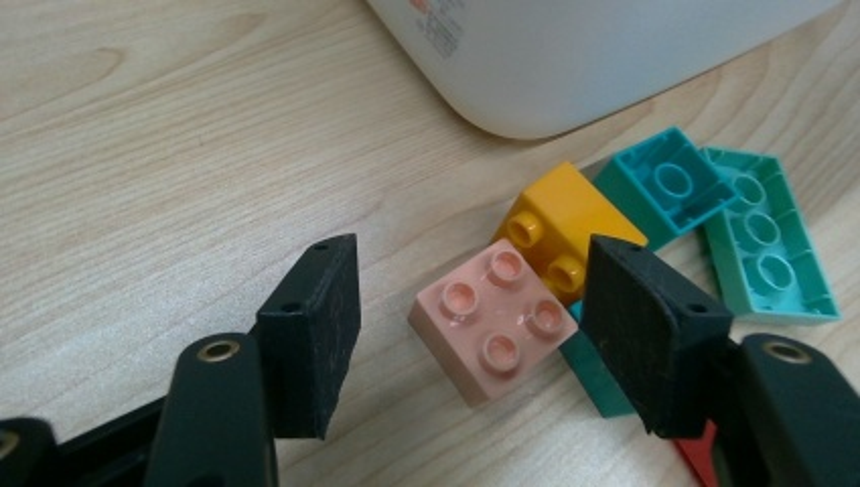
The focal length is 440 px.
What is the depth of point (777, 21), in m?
0.182
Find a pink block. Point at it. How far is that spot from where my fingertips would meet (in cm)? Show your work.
Where the fingertips would meet: at (468, 273), depth ≈ 11.4 cm
Pink block: at (491, 321), depth ≈ 11.2 cm
Ahead = object depth - fingertip depth = 11.2 - 11.4 = -0.2 cm
Right of the fingertips ≈ 0.6 cm
Down from the fingertips ≈ 1.2 cm
Total distance = sqrt(ahead^2 + right^2 + down^2) = sqrt((-0.2)^2 + 0.6^2 + 1.2^2) = 1.4 cm
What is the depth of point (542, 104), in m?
0.135
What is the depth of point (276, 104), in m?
0.152
